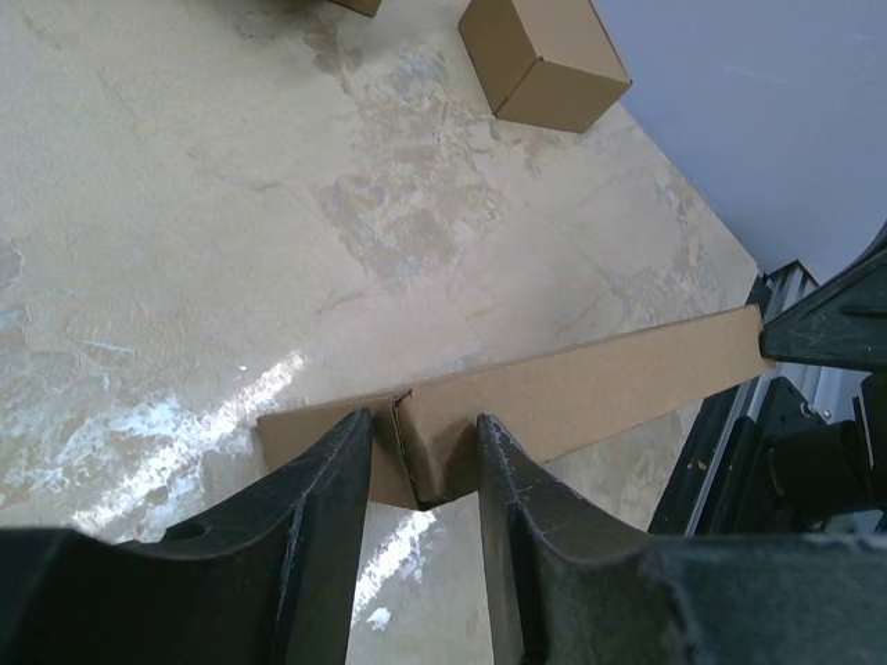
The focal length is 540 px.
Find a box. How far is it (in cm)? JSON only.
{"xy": [546, 61], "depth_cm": 39.9}
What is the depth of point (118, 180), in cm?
26.4
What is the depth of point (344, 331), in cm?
29.3
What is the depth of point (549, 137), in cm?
47.0
